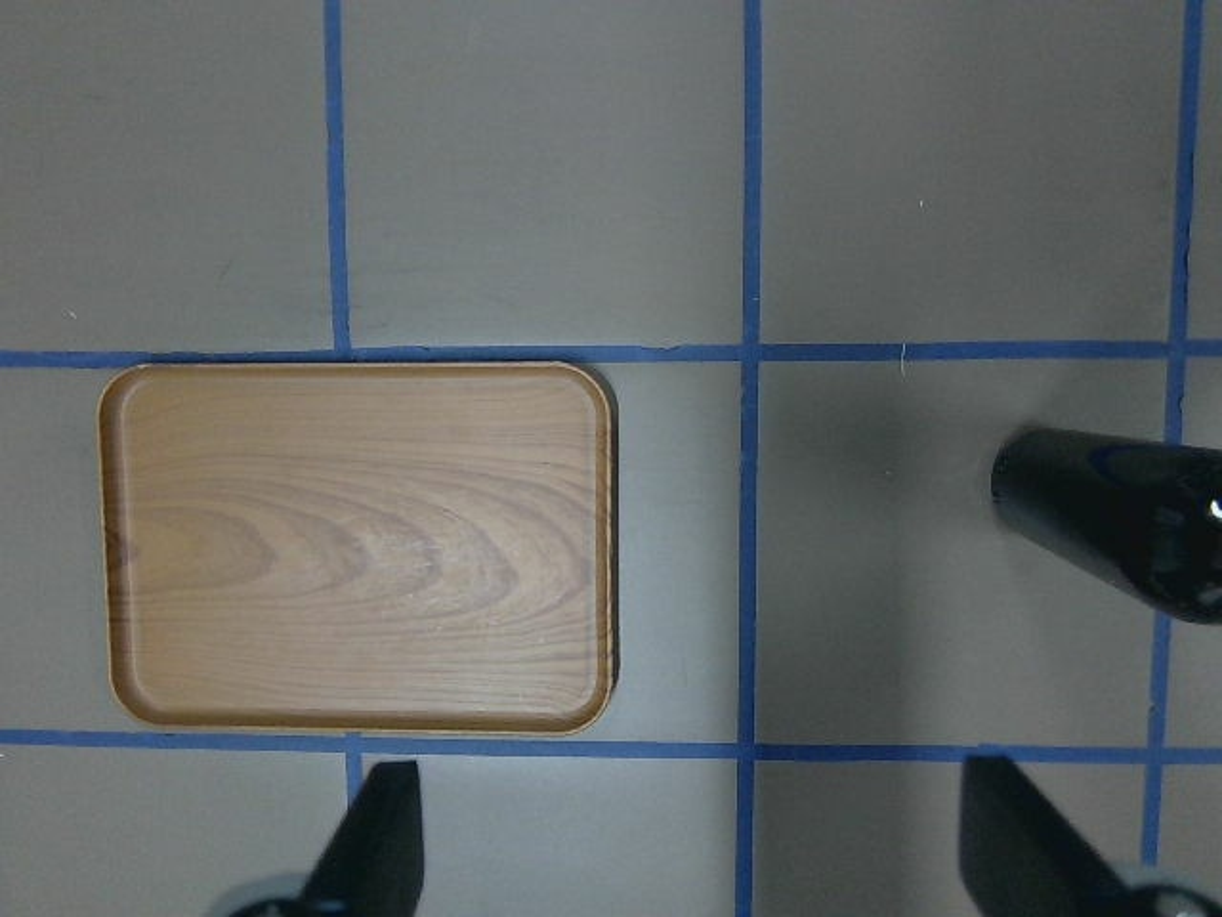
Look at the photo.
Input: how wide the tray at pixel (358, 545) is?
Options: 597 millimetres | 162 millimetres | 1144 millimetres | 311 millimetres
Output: 311 millimetres
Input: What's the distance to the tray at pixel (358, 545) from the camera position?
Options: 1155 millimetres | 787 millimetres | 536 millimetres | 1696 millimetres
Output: 536 millimetres
